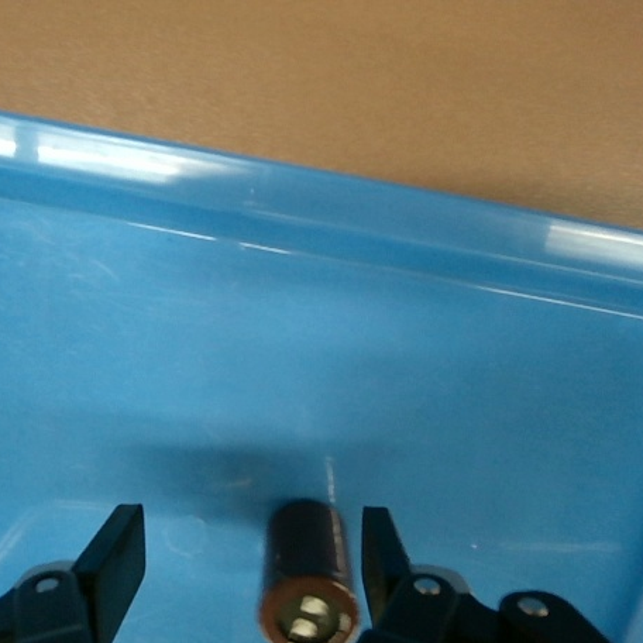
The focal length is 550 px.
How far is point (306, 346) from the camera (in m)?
0.18
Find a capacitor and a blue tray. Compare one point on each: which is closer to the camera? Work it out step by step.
Capacitor: at (306, 609), depth ~ 14.6 cm
Blue tray: at (85, 320), depth ~ 17.8 cm
Depths: 14.6 < 17.8
Closer to the camera: capacitor
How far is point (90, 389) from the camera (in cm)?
18.4
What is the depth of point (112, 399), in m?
0.18
